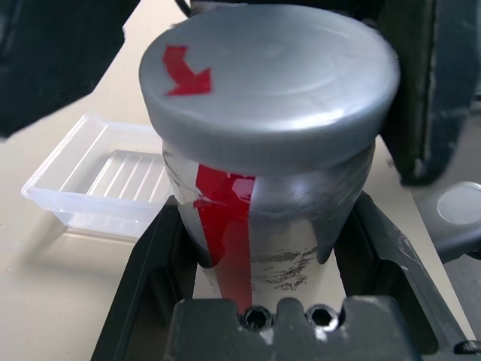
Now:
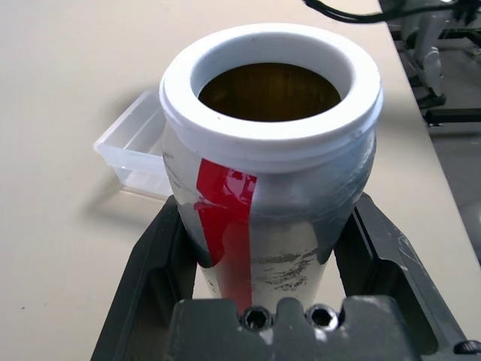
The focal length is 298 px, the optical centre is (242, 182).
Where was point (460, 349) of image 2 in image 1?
on the gripper
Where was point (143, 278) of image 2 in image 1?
on the gripper
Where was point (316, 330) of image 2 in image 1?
on the gripper
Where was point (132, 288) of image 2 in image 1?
on the gripper
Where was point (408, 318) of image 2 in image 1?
on the gripper
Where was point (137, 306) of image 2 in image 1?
on the gripper
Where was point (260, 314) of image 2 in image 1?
on the gripper
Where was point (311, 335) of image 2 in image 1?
on the gripper
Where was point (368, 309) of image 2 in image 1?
on the gripper
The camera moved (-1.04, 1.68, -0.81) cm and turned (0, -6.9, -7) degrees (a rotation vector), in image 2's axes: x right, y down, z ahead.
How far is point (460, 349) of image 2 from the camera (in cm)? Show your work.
Match in image 1: it moves with the camera, so can't triangulate
Depth ≈ 6.2 cm
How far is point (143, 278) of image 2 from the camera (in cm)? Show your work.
Match in image 1: it moves with the camera, so can't triangulate
Depth ≈ 8.1 cm
